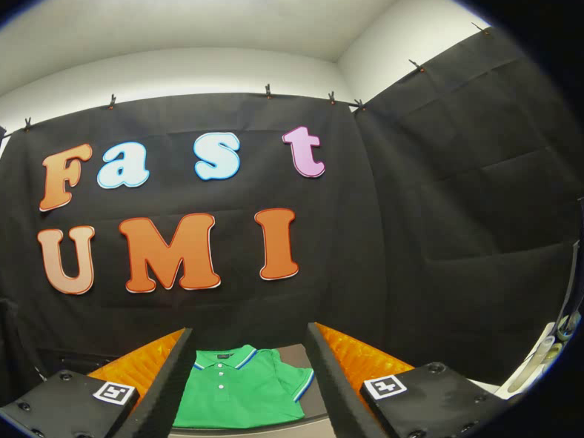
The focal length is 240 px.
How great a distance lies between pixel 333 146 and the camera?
1.323m

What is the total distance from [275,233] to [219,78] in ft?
4.922

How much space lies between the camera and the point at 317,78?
6.299ft

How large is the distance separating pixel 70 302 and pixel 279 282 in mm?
1006

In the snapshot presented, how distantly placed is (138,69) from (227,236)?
1801 millimetres

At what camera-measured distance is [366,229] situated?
1263mm

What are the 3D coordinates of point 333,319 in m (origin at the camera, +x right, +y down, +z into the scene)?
(0.232, 0.573, 1.103)

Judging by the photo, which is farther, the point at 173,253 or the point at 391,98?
the point at 391,98

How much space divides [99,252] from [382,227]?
145.4cm

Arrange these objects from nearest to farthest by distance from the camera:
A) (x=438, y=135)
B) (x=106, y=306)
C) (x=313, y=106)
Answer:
(x=106, y=306)
(x=438, y=135)
(x=313, y=106)

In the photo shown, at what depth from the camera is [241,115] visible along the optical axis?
1.175m

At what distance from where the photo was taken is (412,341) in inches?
40.75

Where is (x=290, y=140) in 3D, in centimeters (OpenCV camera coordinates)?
(0.7, -48.5, 123.0)

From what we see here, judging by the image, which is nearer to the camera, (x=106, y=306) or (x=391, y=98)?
(x=106, y=306)

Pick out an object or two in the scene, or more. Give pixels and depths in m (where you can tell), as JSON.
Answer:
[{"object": "black cloth wall", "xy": [436, 216], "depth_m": 1.046}, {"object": "green polo shirt", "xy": [243, 393]}]

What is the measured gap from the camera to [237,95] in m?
1.196

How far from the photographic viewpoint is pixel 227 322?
0.911m

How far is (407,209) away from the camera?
118.6cm
